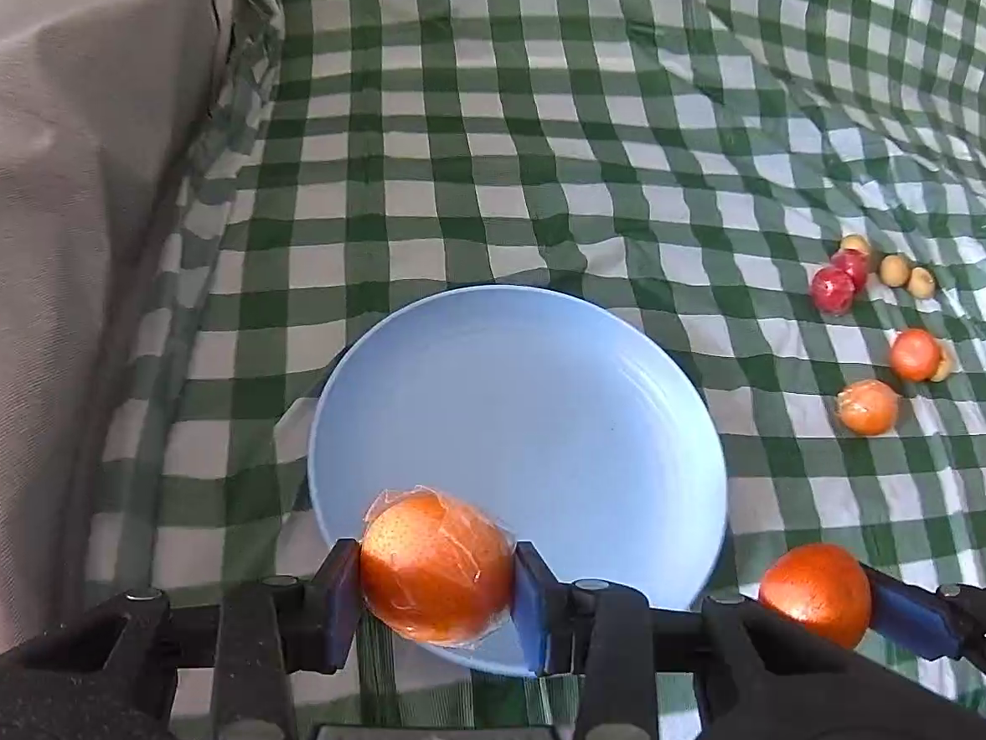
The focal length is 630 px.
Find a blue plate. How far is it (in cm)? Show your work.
Location: (523, 402)
Endpoints: (322, 394), (725, 472)
Size in the image = √((725 - 322)² + (472 - 394)²) = 410 px
Actual size ≈ 19.6 cm
Distance = focal length · actual size / size in the image = 630 · 19.6 / 410 = 30.1 cm
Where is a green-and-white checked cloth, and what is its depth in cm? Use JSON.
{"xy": [631, 77], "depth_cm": 45.9}
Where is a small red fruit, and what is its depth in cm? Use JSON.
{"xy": [831, 285], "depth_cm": 35.8}
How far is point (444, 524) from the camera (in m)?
0.129
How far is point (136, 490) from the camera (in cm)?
25.2
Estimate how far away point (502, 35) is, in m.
0.462
